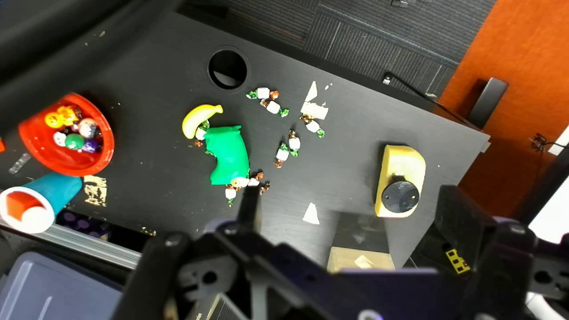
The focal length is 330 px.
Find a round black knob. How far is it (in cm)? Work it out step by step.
Location: (399, 196)
Endpoints: (382, 201), (418, 191)
Size in pixels = sqrt((418 - 382)**2 + (201 - 191)**2) = 37 px
Real size ~ 7.0 cm
Depth = focal length * real size / size in pixels = 330 * 7.0 / 37 = 62.4 cm
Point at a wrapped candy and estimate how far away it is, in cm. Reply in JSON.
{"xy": [200, 133], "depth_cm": 65.3}
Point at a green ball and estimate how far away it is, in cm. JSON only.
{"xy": [74, 141], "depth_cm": 61.6}
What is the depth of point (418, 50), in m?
1.32
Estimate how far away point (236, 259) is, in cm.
10.4
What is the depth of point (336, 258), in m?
0.75
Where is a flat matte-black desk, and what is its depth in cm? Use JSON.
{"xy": [342, 137], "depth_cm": 66.4}
